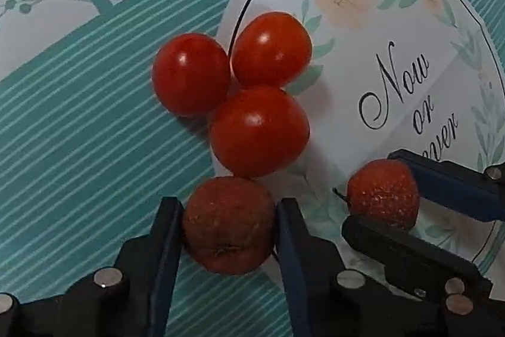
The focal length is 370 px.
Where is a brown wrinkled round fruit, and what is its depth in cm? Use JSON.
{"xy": [230, 215], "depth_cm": 10.8}
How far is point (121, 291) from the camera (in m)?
0.074
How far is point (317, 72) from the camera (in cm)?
15.1
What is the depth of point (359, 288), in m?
0.074
